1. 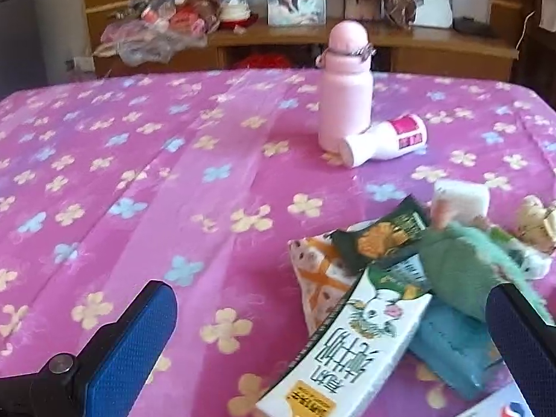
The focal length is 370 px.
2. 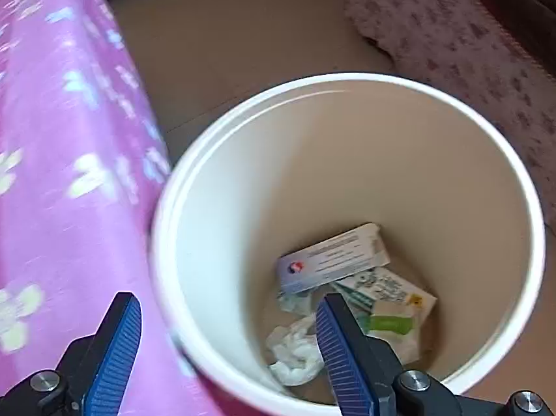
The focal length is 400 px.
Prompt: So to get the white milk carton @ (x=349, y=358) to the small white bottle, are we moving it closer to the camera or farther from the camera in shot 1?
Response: Farther.

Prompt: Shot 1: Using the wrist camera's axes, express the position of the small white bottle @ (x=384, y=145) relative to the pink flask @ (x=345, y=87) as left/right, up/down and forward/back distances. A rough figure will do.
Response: 2 inches right, then 3 inches down, then 1 inch forward.

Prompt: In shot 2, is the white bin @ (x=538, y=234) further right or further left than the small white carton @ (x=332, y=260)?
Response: Right.

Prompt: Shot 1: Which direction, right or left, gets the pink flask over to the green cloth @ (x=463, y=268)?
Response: Right.

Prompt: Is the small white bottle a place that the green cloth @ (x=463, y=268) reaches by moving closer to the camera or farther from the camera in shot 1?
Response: Farther.

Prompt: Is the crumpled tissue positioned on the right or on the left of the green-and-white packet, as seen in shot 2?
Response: Left.

